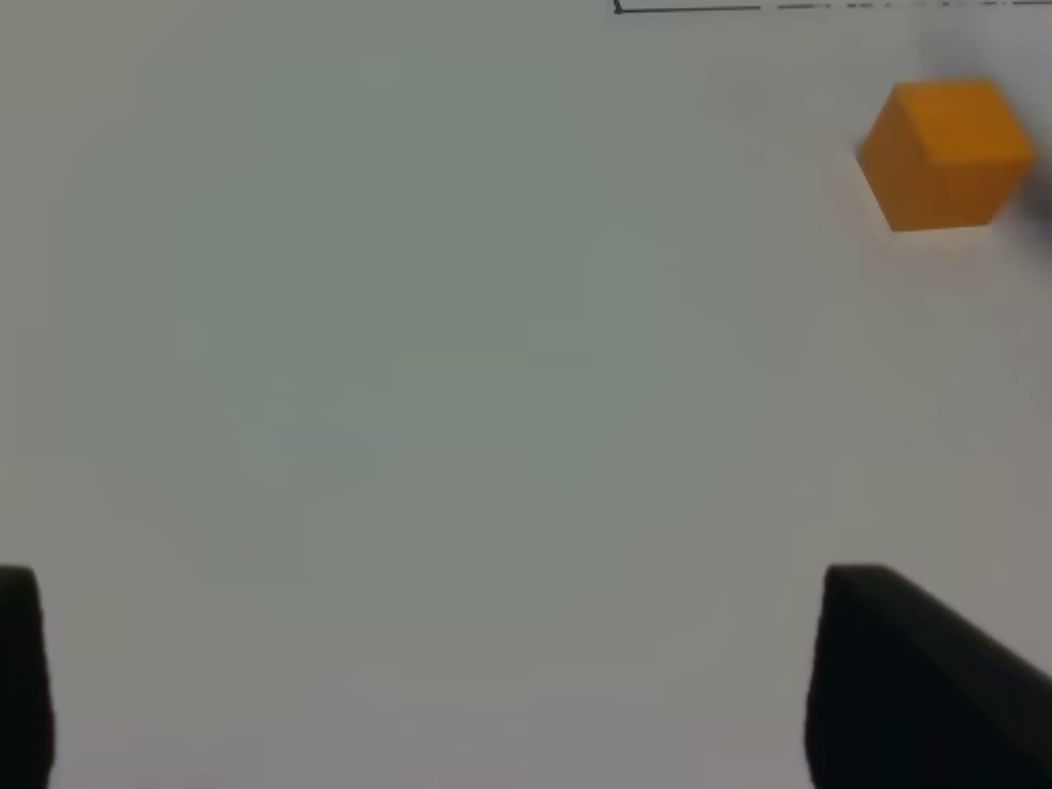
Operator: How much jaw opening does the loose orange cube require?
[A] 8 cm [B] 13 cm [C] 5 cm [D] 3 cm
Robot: [C] 5 cm
